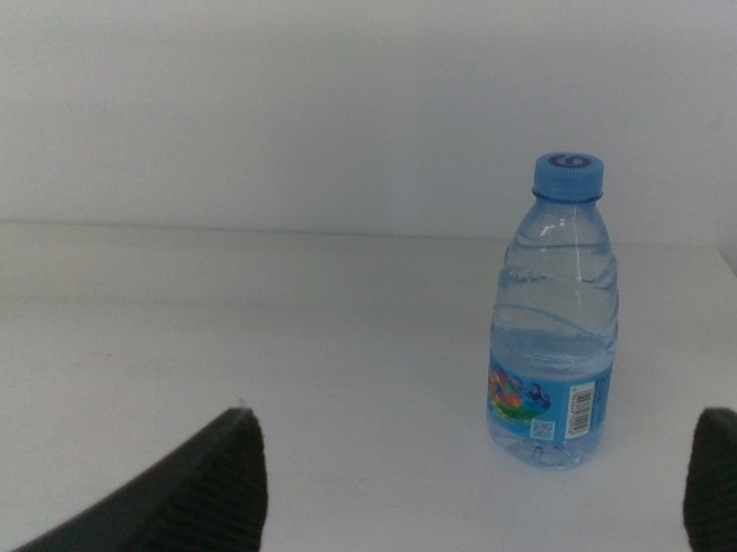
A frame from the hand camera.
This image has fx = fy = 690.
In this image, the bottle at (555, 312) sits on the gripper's right.
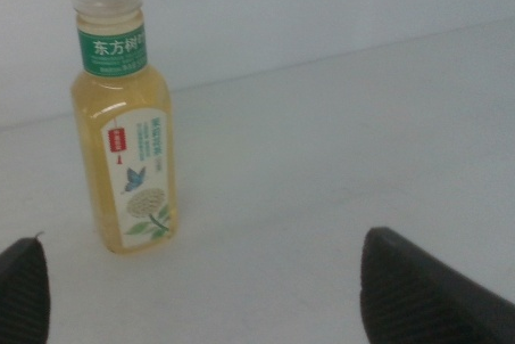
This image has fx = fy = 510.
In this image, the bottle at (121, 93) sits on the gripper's left.
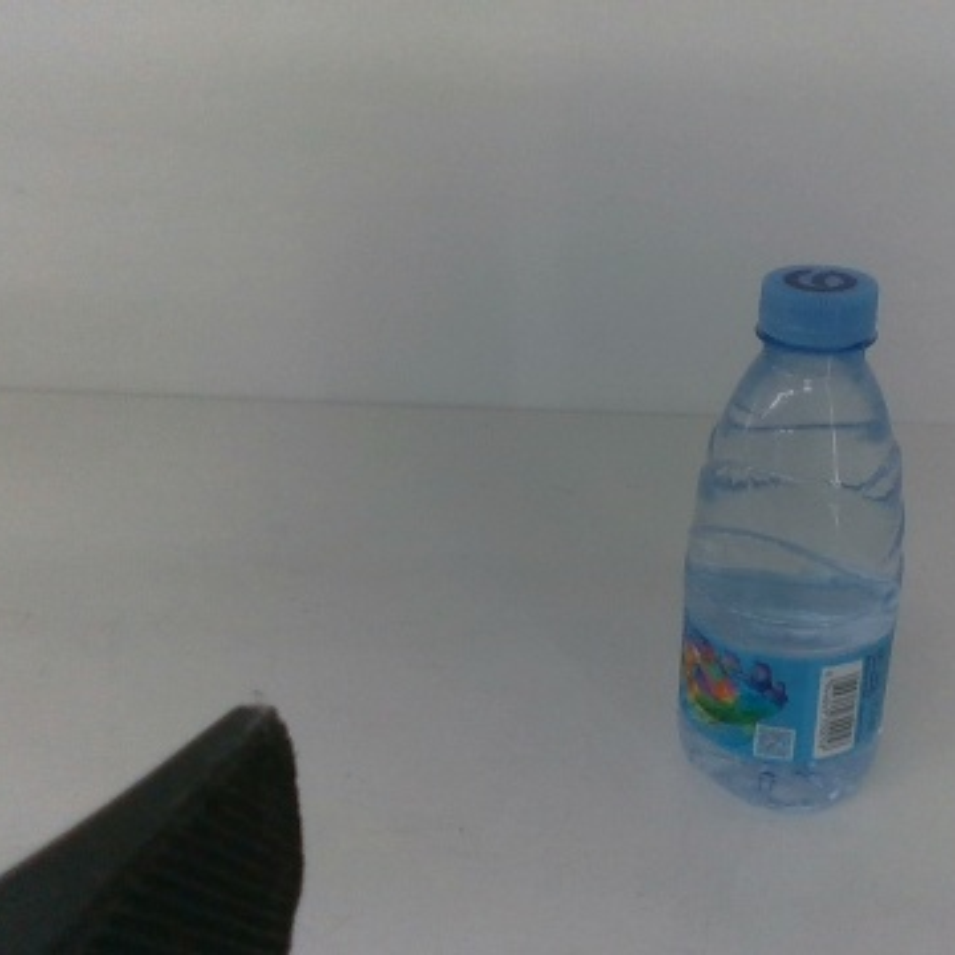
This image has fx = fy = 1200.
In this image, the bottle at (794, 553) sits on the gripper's right.
